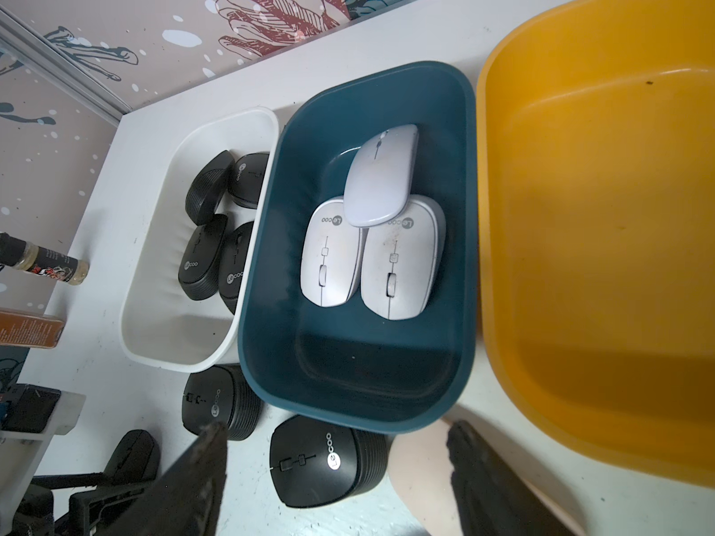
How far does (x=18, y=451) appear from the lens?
21.1 centimetres

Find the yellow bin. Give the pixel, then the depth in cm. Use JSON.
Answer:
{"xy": [609, 232], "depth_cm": 21.1}

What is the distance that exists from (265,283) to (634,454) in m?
0.23

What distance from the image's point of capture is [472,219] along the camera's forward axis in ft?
0.60

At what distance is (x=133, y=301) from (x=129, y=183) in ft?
1.01

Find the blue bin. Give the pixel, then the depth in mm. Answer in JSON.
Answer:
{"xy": [274, 278], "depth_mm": 255}

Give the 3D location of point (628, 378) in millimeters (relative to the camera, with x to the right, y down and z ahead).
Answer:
(157, 60, 186)

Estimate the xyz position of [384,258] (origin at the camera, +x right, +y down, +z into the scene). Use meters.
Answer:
(0.020, -0.007, 0.237)

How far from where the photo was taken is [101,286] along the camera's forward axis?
435mm

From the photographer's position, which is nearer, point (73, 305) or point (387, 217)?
point (387, 217)

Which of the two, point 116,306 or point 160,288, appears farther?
point 116,306

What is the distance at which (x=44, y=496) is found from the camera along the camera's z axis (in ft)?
0.75

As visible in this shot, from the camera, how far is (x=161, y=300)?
32.5cm

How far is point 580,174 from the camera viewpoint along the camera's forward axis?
0.747 ft

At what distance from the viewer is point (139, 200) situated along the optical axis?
0.47m

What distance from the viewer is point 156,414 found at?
0.32 m

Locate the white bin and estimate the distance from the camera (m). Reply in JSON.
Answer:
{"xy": [171, 324], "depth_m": 0.331}

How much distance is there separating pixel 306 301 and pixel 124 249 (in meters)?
0.36

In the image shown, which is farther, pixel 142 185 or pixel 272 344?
pixel 142 185

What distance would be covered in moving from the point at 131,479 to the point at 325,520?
0.20m
